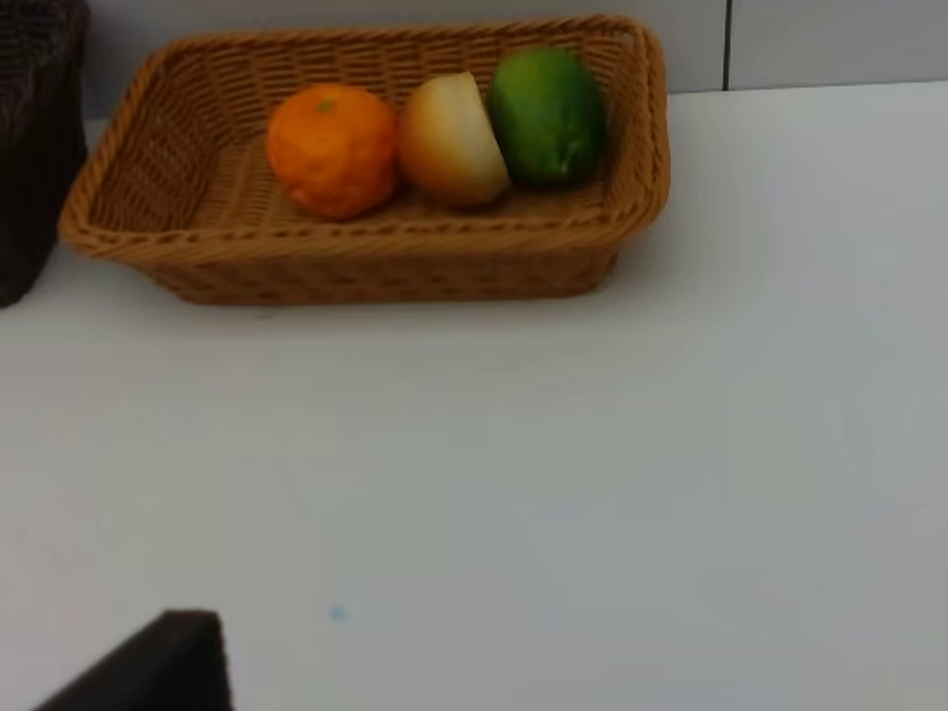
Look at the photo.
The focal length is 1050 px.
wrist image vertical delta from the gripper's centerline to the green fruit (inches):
up 0.2
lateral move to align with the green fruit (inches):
left 0.4
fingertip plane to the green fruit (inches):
17.3
